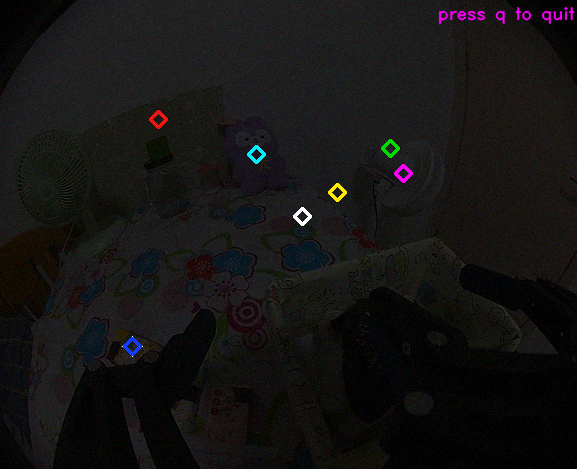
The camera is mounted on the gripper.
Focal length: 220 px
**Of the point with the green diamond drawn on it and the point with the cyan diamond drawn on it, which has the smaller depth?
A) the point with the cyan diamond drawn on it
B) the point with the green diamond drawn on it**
A) the point with the cyan diamond drawn on it

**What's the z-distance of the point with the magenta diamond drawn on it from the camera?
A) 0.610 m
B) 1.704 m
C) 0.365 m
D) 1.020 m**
A) 0.610 m

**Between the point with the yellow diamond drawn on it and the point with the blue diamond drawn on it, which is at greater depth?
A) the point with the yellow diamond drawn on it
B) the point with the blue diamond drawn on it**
A) the point with the yellow diamond drawn on it

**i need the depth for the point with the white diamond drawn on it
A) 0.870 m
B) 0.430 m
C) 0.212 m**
B) 0.430 m

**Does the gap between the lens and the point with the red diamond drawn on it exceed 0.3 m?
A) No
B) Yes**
B) Yes

